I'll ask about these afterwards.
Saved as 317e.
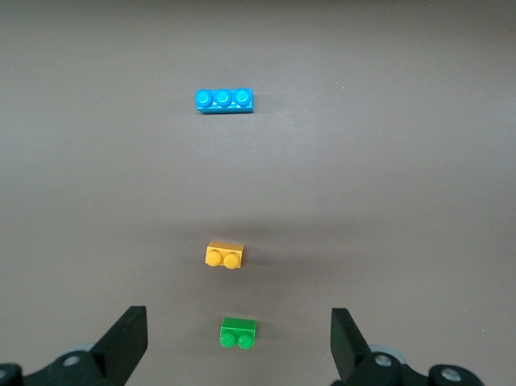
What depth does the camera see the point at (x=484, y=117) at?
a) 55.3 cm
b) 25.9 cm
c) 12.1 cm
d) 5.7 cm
a) 55.3 cm
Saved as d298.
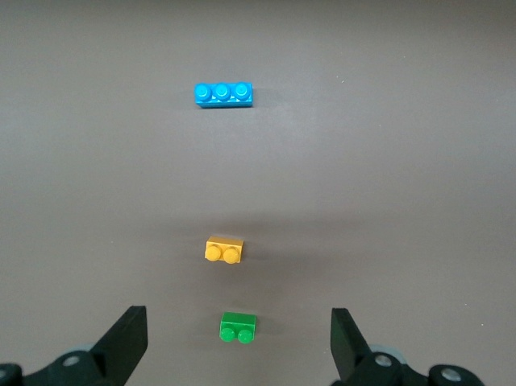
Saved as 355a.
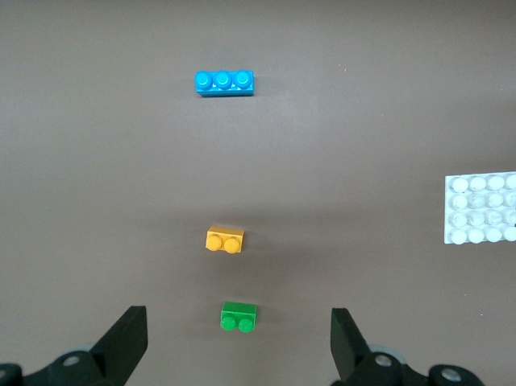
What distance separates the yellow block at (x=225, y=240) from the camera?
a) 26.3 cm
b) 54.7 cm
b) 54.7 cm
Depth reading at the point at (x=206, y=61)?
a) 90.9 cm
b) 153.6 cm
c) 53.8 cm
c) 53.8 cm
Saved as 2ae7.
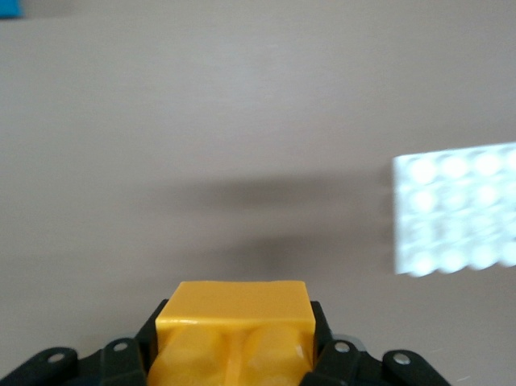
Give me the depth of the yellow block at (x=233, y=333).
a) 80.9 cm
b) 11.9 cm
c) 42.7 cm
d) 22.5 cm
b) 11.9 cm
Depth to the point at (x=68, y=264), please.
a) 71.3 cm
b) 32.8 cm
b) 32.8 cm
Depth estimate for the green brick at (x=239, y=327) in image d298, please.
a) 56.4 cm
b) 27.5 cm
a) 56.4 cm
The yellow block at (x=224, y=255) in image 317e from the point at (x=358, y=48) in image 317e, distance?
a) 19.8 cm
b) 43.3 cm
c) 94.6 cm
b) 43.3 cm
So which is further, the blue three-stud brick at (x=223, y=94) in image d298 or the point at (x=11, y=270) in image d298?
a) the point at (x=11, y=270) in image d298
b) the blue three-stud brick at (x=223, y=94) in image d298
a) the point at (x=11, y=270) in image d298
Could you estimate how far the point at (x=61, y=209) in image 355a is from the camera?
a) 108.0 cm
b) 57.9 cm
b) 57.9 cm
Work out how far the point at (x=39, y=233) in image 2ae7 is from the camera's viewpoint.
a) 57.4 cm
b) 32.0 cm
b) 32.0 cm
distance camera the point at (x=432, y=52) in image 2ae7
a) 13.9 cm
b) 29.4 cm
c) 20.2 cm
b) 29.4 cm
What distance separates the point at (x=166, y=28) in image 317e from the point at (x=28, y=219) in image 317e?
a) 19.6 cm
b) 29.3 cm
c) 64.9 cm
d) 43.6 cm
d) 43.6 cm
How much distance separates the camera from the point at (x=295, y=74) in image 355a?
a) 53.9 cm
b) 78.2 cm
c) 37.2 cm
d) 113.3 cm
a) 53.9 cm
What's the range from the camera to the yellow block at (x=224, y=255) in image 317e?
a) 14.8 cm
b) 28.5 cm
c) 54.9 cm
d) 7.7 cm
c) 54.9 cm
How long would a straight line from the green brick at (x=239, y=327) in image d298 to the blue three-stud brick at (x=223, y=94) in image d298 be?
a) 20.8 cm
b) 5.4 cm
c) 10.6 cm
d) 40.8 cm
d) 40.8 cm
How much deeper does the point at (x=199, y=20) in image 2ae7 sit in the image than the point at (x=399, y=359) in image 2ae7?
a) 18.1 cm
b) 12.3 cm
a) 18.1 cm
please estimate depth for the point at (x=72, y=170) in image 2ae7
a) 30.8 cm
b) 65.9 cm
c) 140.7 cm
a) 30.8 cm
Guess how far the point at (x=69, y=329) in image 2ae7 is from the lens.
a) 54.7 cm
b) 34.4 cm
b) 34.4 cm
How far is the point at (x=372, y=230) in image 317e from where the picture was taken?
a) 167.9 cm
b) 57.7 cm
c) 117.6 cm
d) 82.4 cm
b) 57.7 cm
